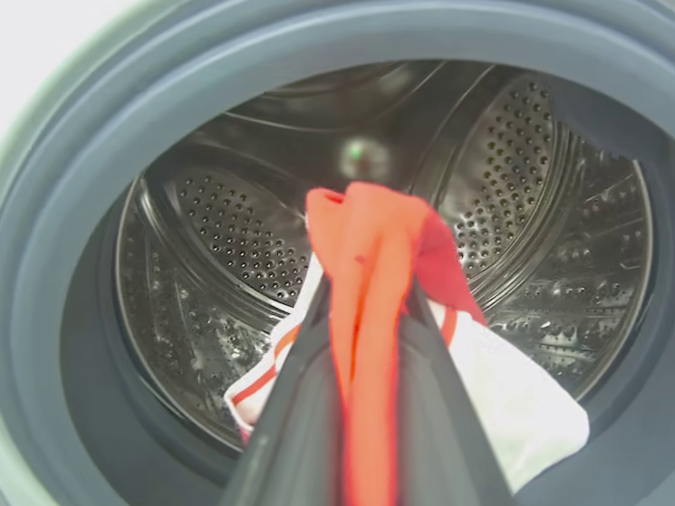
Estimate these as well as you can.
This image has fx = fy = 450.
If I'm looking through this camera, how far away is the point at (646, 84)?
4.9 in

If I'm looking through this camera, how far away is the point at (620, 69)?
4.8 in

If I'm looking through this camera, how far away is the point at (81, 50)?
5.1 in

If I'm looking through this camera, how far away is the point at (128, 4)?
4.9 in

